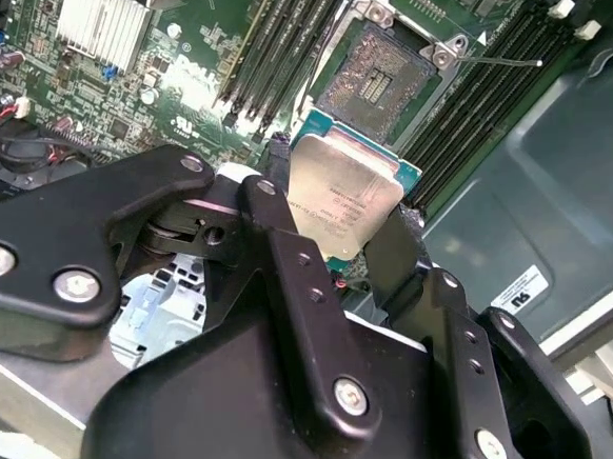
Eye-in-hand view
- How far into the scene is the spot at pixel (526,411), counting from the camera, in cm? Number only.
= 9.5
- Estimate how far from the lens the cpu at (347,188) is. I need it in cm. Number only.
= 14.6
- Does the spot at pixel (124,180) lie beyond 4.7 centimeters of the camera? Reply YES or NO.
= YES
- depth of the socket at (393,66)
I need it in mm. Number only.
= 250
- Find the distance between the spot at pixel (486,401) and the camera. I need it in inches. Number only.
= 3.0
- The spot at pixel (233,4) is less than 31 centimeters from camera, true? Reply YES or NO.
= YES
